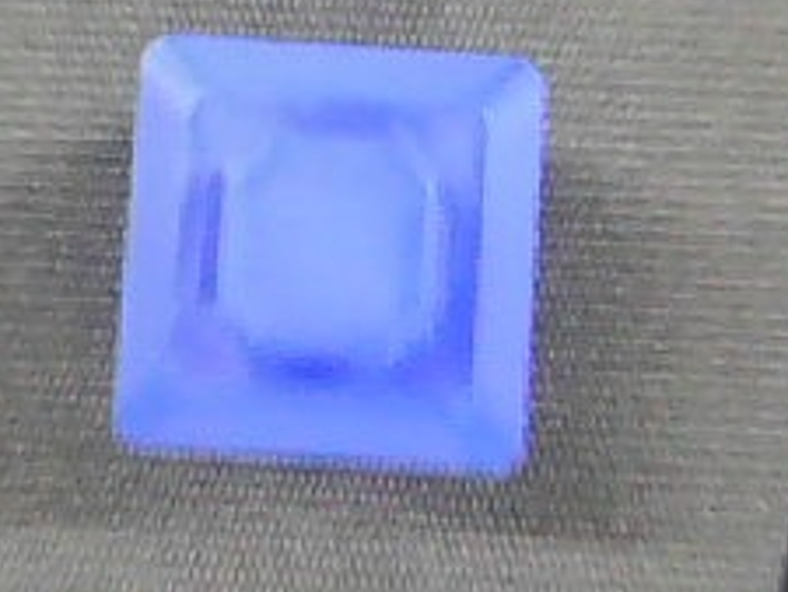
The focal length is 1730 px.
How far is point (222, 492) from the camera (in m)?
0.262
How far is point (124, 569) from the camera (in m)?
0.261
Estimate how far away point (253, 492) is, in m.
0.262
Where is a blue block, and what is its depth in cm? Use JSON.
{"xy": [337, 197], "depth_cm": 17.8}
